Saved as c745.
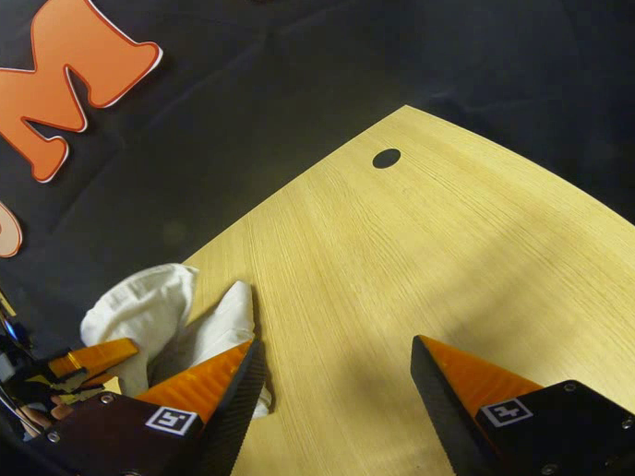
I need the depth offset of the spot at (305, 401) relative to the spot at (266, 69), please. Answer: Around -115 mm
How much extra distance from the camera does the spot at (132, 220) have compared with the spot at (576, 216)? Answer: Around 302 mm
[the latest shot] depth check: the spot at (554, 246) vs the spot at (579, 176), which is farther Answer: The spot at (579, 176)
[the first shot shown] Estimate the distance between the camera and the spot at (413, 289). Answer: Around 307 mm
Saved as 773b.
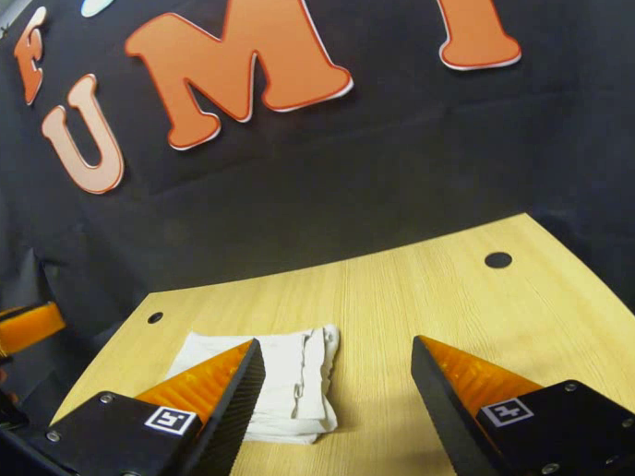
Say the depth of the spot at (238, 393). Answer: Around 105 mm
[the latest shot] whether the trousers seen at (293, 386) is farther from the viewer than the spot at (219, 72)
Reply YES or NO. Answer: NO
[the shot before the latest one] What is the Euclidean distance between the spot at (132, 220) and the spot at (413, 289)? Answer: Around 547 mm
